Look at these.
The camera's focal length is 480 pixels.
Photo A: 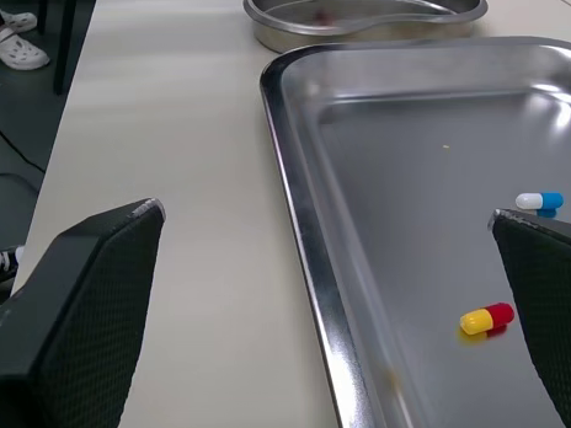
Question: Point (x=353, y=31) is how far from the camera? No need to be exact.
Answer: 30 cm

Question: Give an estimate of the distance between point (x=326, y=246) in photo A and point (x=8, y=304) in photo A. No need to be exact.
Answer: 11 cm

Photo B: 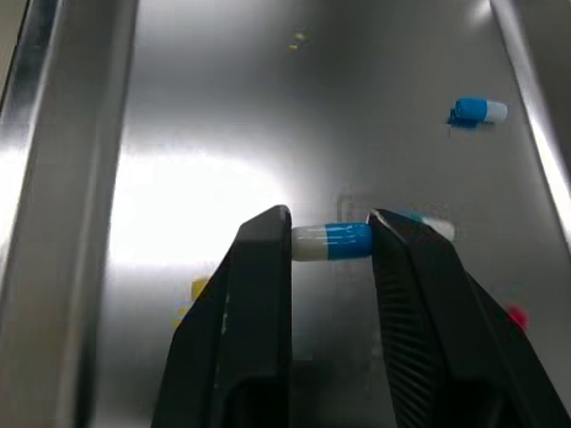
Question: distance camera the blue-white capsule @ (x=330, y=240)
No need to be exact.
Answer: 9 cm

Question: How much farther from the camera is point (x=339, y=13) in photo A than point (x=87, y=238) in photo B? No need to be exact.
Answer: 22 cm

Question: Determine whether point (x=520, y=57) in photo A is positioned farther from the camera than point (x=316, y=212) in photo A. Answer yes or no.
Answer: Yes

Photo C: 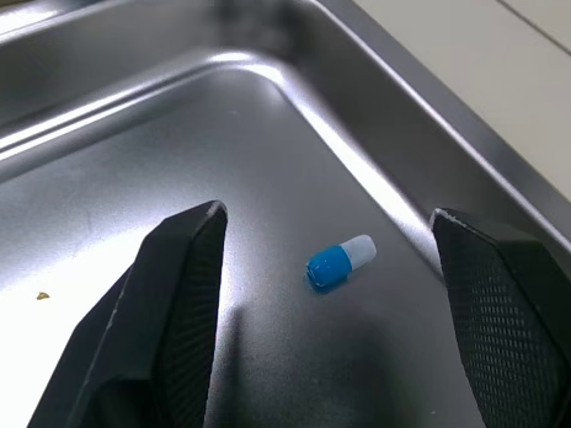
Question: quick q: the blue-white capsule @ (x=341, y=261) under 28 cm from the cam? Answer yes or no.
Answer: Yes

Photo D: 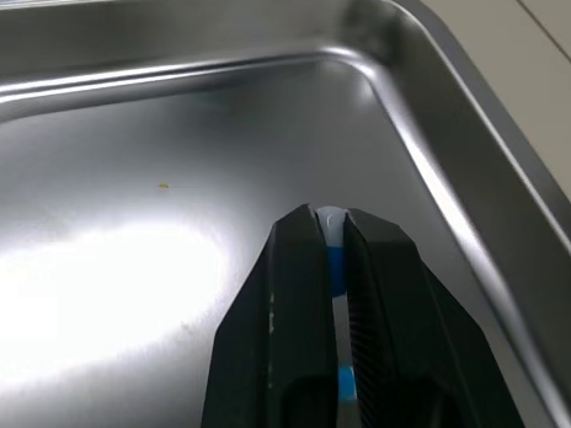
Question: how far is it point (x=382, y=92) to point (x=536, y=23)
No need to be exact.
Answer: 11 cm

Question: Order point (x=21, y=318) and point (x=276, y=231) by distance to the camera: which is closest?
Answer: Point (x=276, y=231)

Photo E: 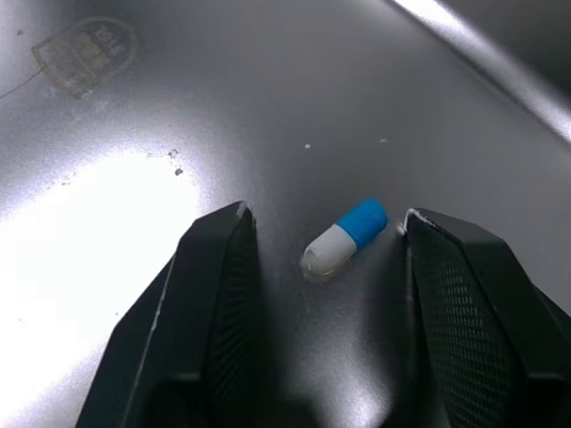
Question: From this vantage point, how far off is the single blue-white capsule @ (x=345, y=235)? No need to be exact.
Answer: 10 cm

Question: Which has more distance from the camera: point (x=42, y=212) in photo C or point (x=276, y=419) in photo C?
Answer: Point (x=42, y=212) in photo C

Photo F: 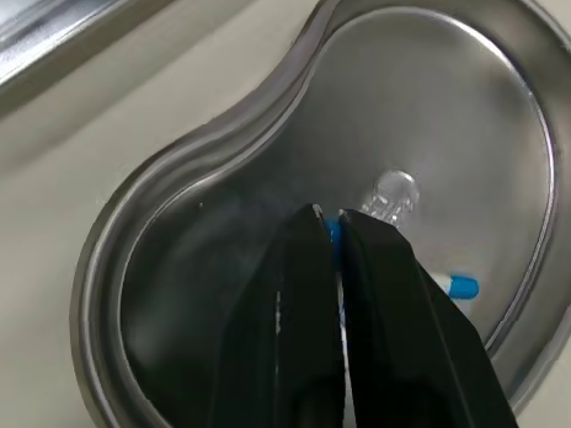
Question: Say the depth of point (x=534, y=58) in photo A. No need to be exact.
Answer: 28 cm

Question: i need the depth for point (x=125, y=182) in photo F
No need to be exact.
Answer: 12 cm

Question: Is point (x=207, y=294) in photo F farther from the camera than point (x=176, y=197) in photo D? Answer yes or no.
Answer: No

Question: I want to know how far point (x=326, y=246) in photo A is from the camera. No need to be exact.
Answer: 17 cm

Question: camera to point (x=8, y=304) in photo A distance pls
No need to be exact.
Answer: 6 cm

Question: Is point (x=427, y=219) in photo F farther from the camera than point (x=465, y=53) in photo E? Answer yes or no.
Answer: Yes

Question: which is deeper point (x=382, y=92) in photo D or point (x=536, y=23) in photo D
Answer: Point (x=536, y=23) in photo D

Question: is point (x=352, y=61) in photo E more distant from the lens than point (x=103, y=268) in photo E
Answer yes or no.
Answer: Yes

